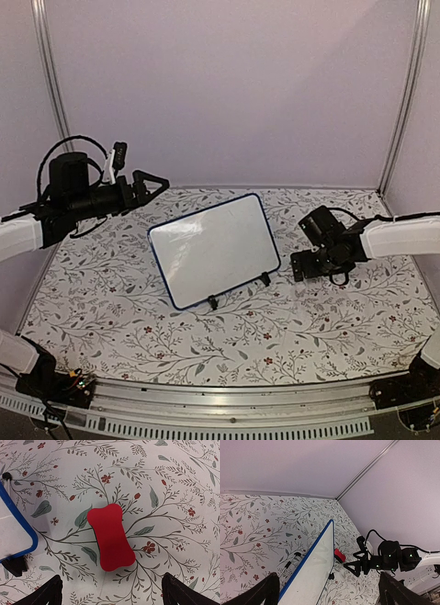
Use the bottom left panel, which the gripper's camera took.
Q1. the depth at the red bone-shaped eraser near (x=111, y=541)?
A1. 4.7 inches.

Q2. Estimate how far the red bone-shaped eraser near (x=111, y=541) lies from the surface at (x=116, y=447) in the physical scene.
A2. 5.6 inches.

Q3. camera distance: the surface at (x=162, y=588) less than the surface at (x=61, y=567)? True or false?
A3. True.

Q4. what depth is the surface at (x=53, y=453) at
A4. 6.0 inches.

Q5. Tell me the distance between the surface at (x=70, y=544) and the surface at (x=162, y=588).
A5. 4.5 inches.

